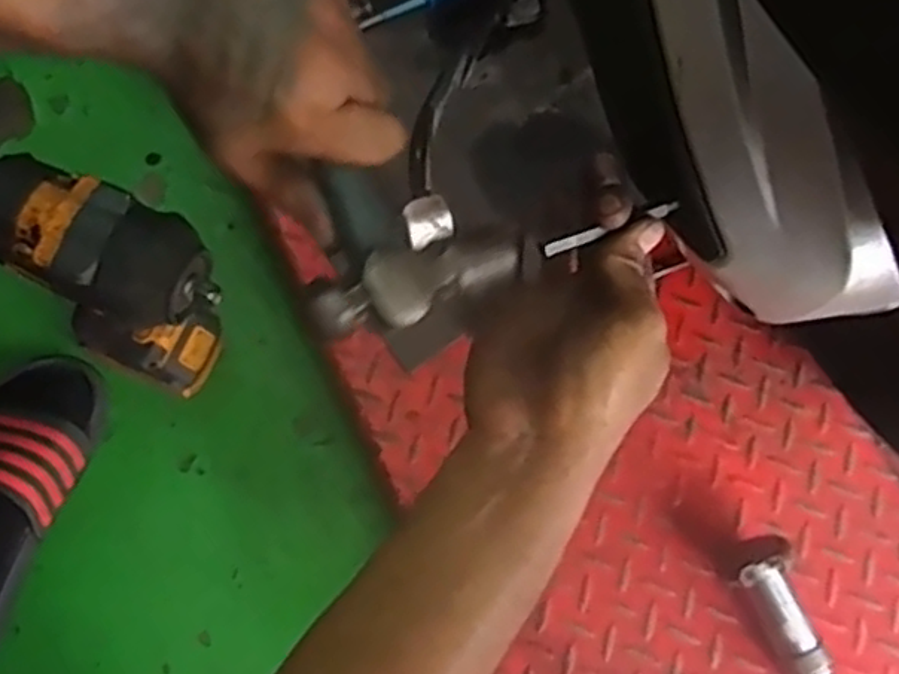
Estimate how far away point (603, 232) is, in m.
0.387
